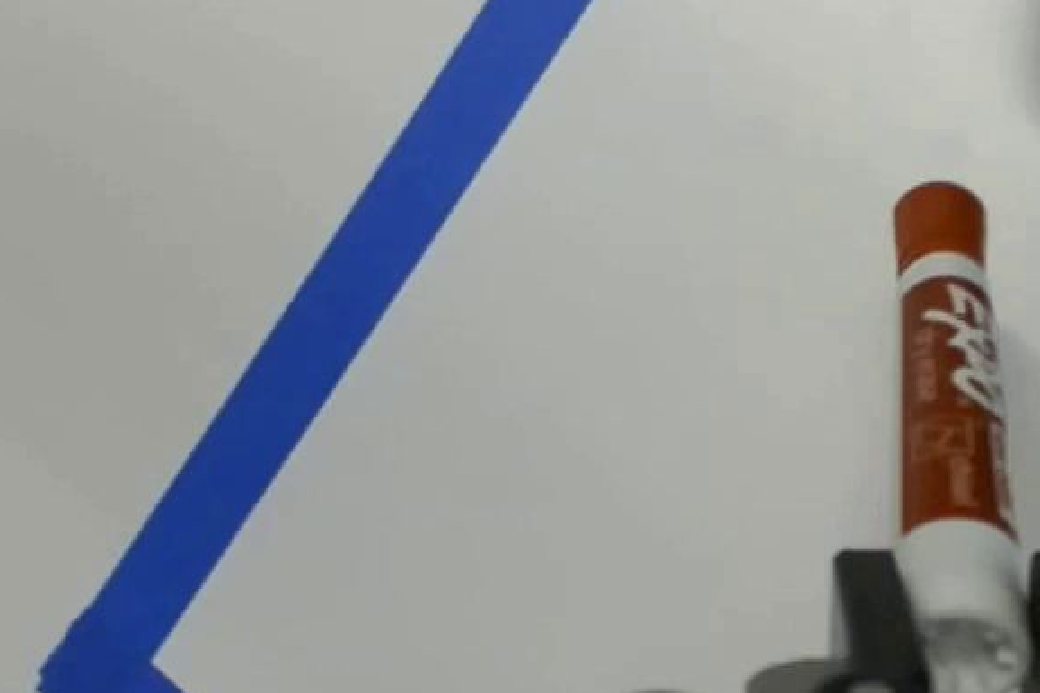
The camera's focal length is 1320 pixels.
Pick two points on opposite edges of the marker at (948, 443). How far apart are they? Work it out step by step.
True span: about 1.5 cm
Edge pixels: (902, 448), (1004, 437)
Span in pixels = sqrt((1004 - 902)^2 + (448 - 437)^2) = 103 px
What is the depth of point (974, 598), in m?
0.16
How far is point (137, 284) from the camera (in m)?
0.35
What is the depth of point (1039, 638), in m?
0.16
